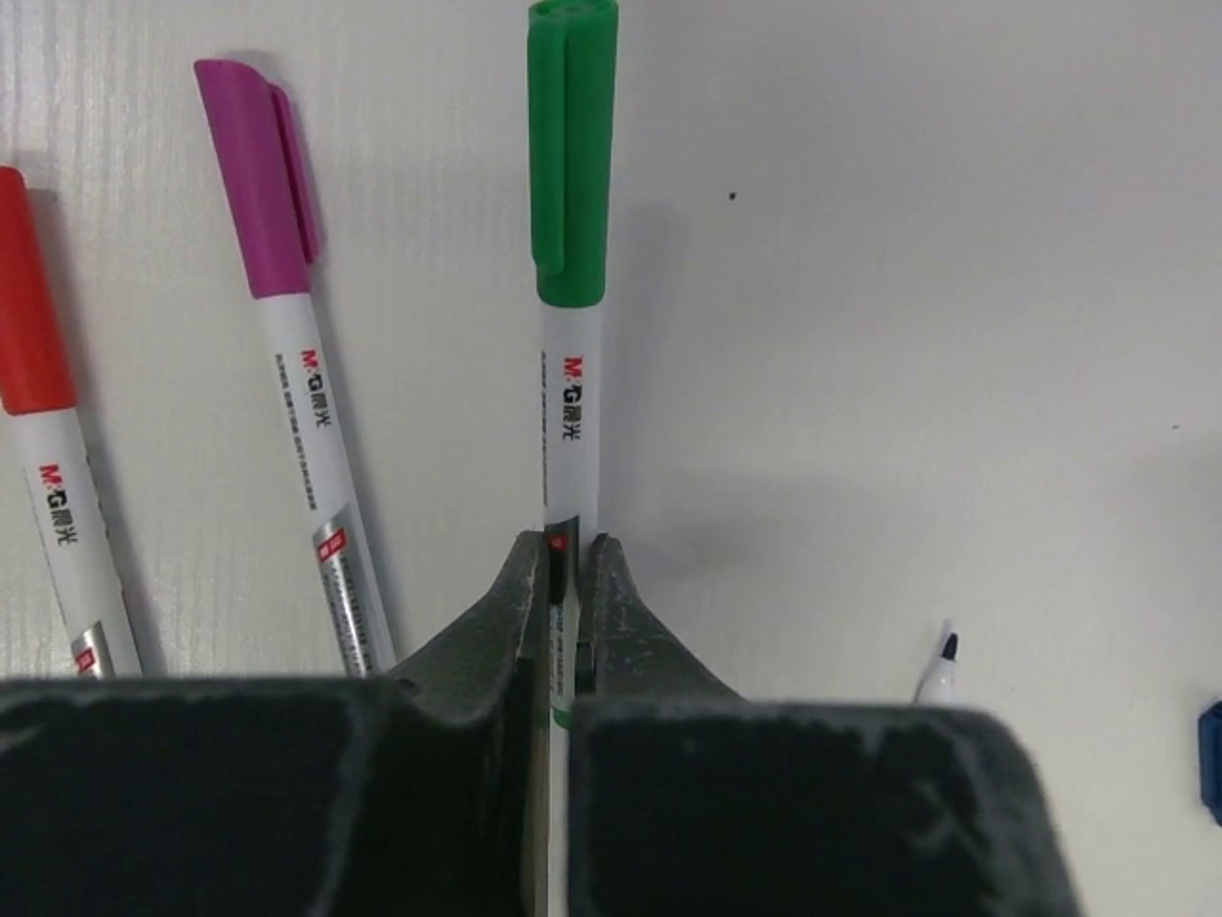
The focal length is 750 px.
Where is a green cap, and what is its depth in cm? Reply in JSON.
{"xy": [569, 42], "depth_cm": 9.3}
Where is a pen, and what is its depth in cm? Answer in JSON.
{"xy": [249, 109], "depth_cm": 13.2}
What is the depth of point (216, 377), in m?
0.146
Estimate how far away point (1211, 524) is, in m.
0.219
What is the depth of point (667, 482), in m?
0.174
